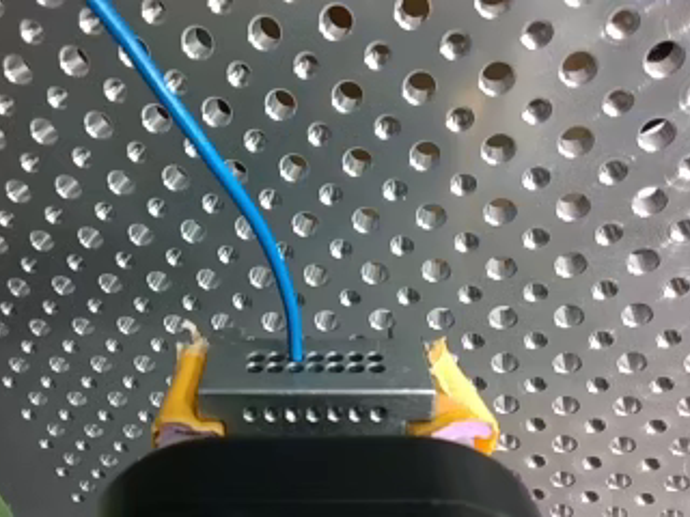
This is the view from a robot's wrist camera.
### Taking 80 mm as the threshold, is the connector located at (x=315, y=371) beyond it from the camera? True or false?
True.

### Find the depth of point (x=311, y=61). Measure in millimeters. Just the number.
184

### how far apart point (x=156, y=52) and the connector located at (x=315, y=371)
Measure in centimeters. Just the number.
11.7

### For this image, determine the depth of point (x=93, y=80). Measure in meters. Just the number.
0.195

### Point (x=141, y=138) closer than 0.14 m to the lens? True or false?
False.

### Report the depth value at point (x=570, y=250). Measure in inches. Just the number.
8.0

